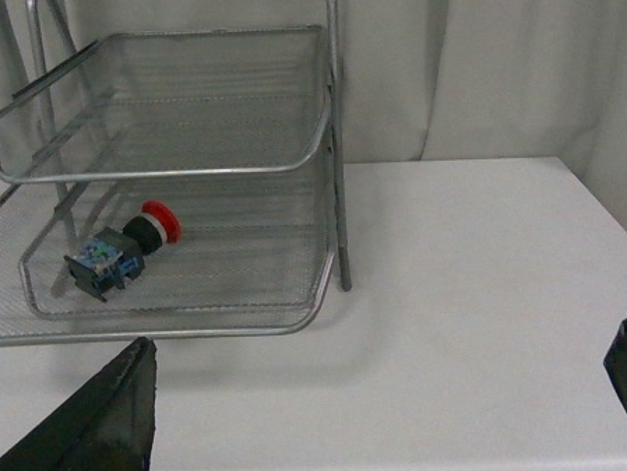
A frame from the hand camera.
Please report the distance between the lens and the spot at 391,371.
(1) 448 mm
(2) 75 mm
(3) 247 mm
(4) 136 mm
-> (1)
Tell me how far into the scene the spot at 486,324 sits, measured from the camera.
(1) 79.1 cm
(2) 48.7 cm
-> (2)
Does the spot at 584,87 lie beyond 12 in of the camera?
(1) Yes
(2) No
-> (1)
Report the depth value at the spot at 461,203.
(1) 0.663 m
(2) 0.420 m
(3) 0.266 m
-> (1)
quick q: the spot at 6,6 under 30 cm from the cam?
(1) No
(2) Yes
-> (1)
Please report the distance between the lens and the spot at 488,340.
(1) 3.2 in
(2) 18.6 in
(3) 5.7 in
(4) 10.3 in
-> (2)
